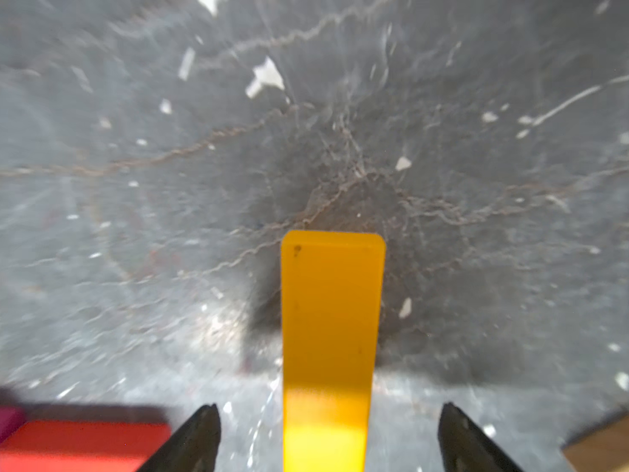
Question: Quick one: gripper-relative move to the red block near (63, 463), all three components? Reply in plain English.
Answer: To land the fingertips on the red block near (63, 463), translate the gripper 10.1 cm to the left, 2.3 cm down and 0.2 cm back.

